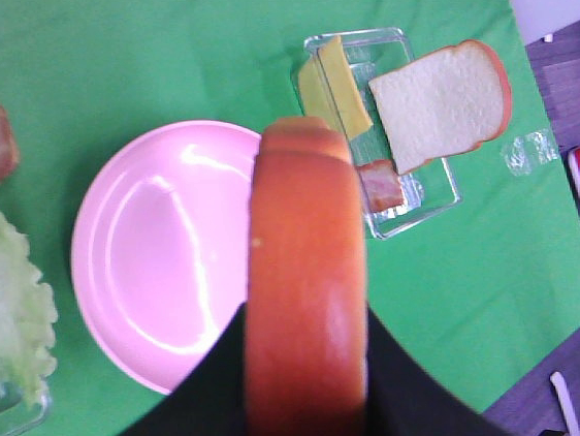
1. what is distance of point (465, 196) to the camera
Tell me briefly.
Approximately 0.618 meters.
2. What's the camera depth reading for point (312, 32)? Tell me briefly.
The camera is 0.522 meters from point (312, 32).
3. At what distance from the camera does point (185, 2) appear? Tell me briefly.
Roughly 0.442 meters from the viewpoint.
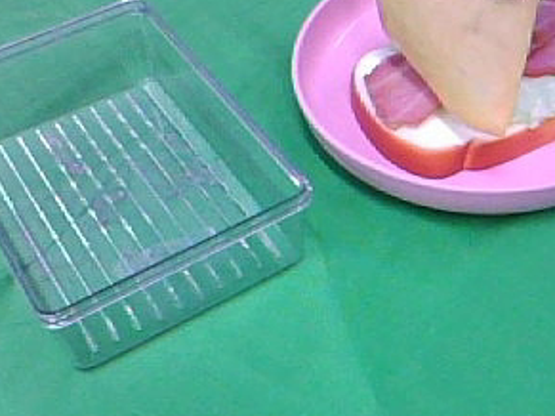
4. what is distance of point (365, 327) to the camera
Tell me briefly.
Approximately 0.435 meters.
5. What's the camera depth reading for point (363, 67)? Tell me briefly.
The camera is 0.528 meters from point (363, 67).
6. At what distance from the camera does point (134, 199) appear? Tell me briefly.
Roughly 0.504 meters from the viewpoint.
